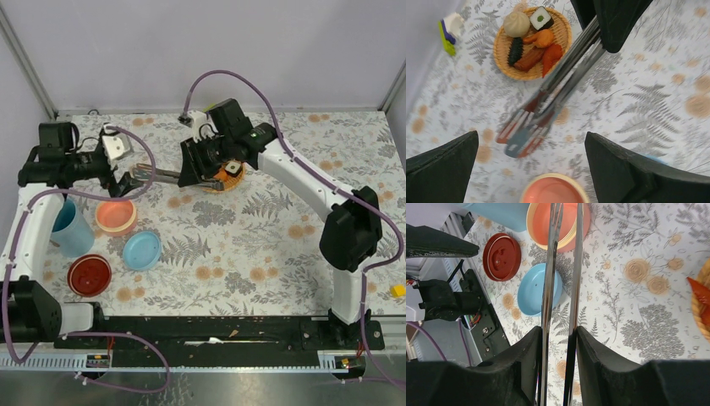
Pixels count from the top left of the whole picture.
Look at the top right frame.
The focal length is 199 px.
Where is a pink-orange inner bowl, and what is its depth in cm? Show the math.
Position in the image: (554, 199)
Endpoints: (521, 197), (587, 197)
Size in the image = 587 - 521 = 66 px
Real size ≈ 10.9 cm
Distance = focal length * real size / size in the image = 199 * 10.9 / 66 = 32.9 cm
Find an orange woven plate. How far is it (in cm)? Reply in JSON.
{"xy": [500, 49], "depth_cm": 45.5}
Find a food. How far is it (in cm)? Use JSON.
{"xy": [533, 41], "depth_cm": 43.6}
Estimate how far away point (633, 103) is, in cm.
36.2
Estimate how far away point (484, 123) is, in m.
0.441
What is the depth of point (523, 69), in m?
0.415
